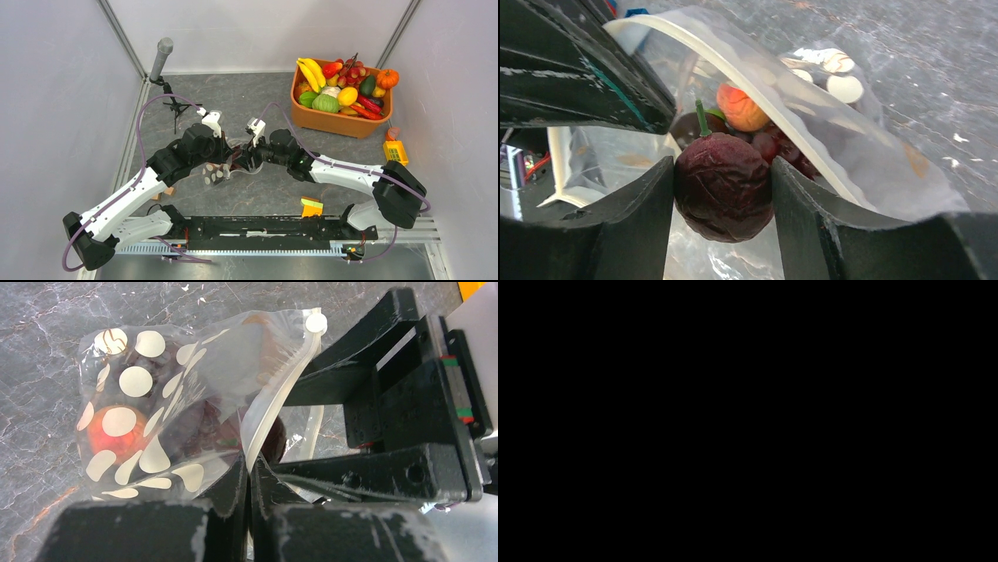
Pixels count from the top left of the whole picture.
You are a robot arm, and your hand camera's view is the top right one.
How far is the orange-red fruit @ [738, 108] laterally from where the fingertips are? Measure in centimeters. Tell me briefly.

Estimate: 1.3 centimetres to the right.

What is the Euclidean distance from the gripper fingertips to the dark maroon wrinkled fruit @ [724, 185]? Measure in centimeters. Tell me briefly.

Something like 2.3 centimetres.

how much further forward from the fingertips to the orange-red fruit @ [738, 108]
Measure in centimeters. Tell me briefly.

The orange-red fruit @ [738, 108] is 10.8 centimetres ahead.

